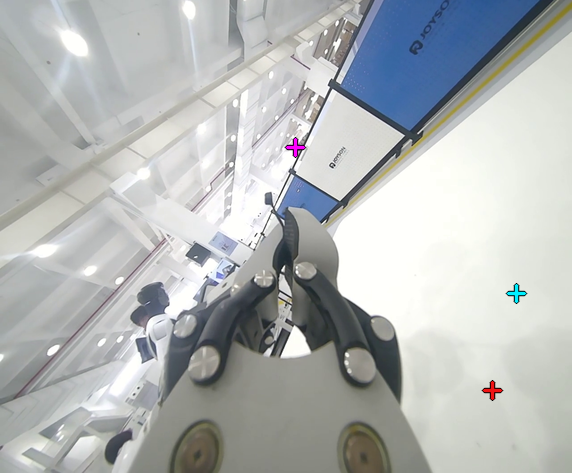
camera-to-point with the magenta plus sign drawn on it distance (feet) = 28.1
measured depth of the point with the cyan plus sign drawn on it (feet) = 0.5
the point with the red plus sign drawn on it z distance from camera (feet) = 0.5
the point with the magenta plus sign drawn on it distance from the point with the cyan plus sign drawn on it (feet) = 29.7
